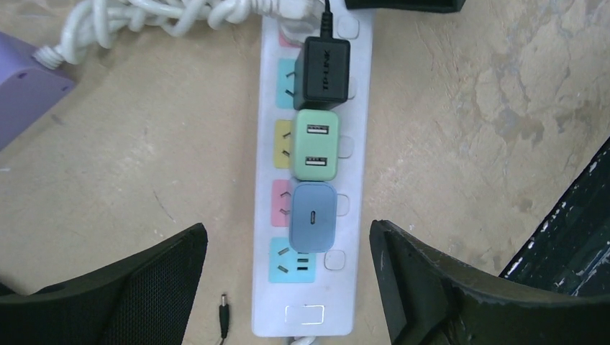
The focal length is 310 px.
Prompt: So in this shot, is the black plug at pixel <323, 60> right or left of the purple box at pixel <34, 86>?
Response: right

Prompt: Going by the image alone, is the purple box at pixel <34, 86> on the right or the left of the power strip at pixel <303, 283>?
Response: left

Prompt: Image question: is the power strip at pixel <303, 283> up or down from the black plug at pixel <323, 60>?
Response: down

